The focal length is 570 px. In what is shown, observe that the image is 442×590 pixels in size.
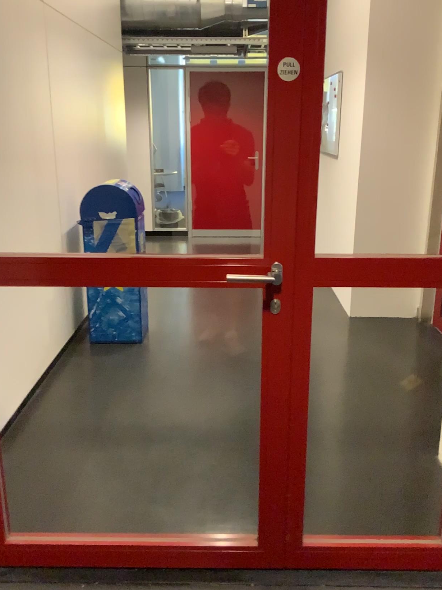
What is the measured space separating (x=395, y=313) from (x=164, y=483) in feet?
8.79

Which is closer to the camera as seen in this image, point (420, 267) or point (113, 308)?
point (420, 267)

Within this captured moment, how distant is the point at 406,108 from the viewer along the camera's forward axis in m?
4.07

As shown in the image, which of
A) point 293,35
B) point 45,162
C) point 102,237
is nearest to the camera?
point 293,35

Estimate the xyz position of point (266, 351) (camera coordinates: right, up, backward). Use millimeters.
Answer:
(141, -174, -1767)

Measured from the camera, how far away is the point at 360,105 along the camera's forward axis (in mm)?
4066

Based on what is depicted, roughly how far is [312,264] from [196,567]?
1.12 m

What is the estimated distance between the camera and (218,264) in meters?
1.69

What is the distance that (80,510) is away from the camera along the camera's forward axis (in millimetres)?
2265

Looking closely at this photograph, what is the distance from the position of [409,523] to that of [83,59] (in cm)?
370

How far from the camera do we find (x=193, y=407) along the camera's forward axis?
3.12 m

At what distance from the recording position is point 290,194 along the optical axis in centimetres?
161

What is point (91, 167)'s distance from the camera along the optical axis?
4473 millimetres

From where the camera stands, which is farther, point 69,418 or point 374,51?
point 374,51

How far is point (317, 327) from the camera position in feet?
13.8

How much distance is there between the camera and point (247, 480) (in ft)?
8.15

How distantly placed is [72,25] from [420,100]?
2501mm

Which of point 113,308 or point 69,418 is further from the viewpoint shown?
point 113,308

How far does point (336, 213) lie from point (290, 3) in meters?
2.89

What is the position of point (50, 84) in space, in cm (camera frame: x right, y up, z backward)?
(-102, 127, -340)

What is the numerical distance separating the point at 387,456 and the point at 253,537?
2.95 ft

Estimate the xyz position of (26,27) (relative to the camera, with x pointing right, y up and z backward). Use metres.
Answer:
(-1.03, 1.42, -3.00)

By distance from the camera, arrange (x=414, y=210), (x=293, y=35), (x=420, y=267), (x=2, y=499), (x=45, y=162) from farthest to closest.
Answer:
(x=414, y=210), (x=45, y=162), (x=2, y=499), (x=420, y=267), (x=293, y=35)
